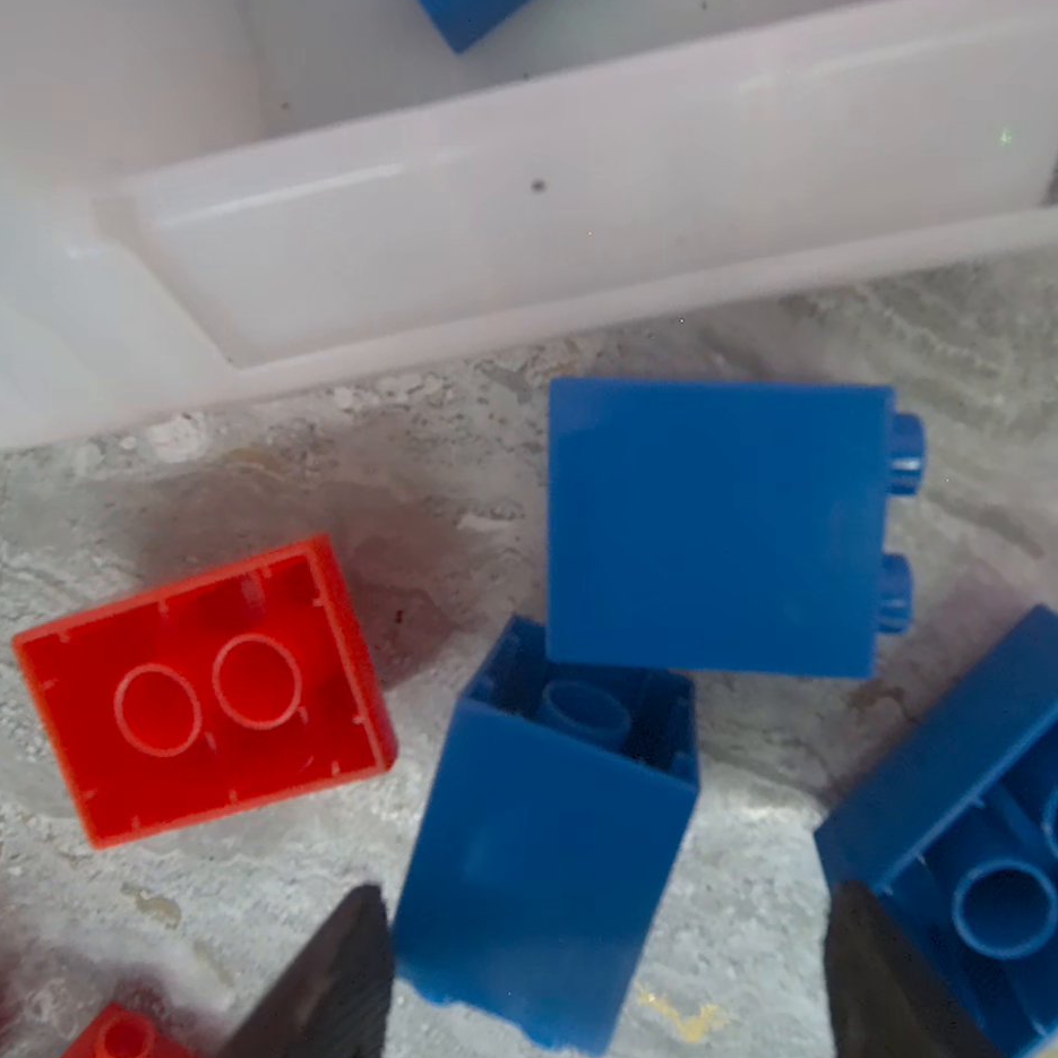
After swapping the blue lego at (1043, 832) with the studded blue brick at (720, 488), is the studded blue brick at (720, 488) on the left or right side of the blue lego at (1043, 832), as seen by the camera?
right
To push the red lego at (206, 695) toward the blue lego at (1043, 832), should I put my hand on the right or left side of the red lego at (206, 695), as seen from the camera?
left
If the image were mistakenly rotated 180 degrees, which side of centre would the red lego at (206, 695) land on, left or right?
right
